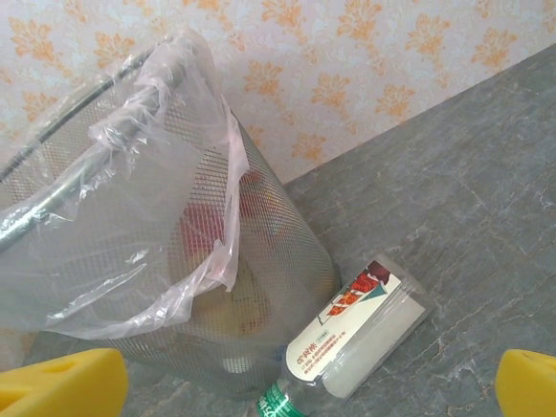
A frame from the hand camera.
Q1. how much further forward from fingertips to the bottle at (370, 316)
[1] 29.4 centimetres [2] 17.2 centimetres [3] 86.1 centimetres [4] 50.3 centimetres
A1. 2

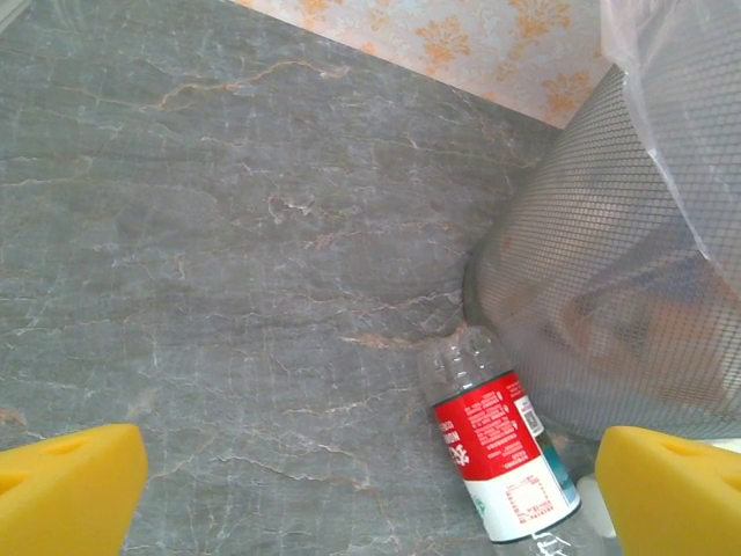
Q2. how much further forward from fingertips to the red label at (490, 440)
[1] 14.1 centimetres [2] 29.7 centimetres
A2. 1

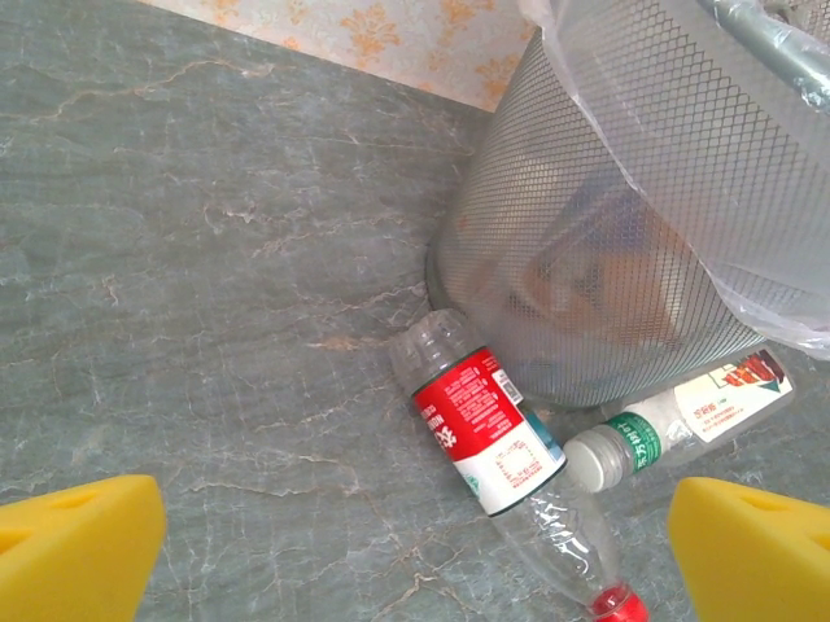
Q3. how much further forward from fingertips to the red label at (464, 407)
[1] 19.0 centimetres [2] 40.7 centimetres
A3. 1

